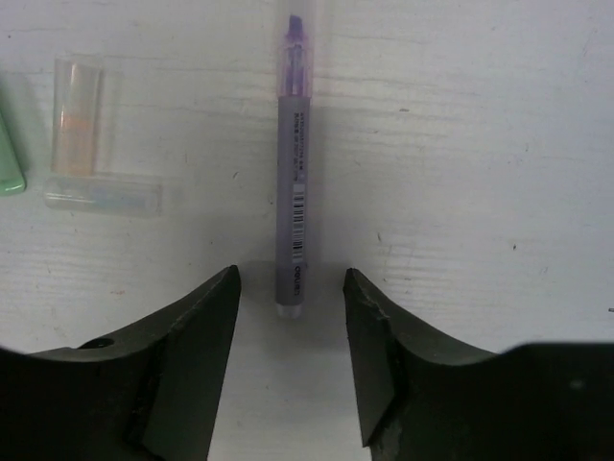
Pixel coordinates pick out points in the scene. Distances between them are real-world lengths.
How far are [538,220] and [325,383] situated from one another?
109mm

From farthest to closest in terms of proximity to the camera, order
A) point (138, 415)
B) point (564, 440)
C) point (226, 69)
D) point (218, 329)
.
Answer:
point (226, 69), point (218, 329), point (138, 415), point (564, 440)

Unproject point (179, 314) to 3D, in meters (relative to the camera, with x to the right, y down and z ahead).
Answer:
(-0.032, 0.020, 0.095)

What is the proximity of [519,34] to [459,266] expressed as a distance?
0.09 m

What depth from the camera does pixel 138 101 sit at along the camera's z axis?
135 millimetres

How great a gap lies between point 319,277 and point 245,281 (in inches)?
1.19

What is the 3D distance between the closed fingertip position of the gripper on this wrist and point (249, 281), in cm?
1.7

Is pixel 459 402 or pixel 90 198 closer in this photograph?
pixel 459 402

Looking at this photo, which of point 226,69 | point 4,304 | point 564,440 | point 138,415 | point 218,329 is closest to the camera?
point 564,440

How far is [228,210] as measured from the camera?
0.14 metres

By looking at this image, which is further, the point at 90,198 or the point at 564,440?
the point at 90,198

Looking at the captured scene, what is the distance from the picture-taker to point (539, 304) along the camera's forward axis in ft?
0.50

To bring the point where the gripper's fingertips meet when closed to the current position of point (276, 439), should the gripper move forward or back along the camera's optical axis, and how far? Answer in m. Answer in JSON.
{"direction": "forward", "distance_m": 0.020}

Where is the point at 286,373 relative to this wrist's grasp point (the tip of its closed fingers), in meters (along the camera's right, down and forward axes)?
(-0.003, 0.042, 0.012)

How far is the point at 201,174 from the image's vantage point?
5.57 inches

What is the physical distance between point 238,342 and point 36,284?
3.38 inches

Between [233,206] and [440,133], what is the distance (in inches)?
3.22

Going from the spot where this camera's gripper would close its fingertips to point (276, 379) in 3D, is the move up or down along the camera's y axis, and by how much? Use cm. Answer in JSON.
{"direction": "down", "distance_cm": 4.5}

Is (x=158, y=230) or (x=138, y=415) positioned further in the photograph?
(x=158, y=230)

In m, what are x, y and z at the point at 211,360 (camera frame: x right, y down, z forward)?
(-0.027, 0.035, 0.105)

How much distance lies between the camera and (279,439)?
0.554 ft

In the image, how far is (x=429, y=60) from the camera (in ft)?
0.43

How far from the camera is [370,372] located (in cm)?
9.2

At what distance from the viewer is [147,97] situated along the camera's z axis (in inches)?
5.31

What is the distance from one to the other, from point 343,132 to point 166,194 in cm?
7.1

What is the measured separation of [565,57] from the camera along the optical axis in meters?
0.13

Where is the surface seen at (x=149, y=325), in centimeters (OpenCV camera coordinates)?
(-3.7, 2.1, 8.8)
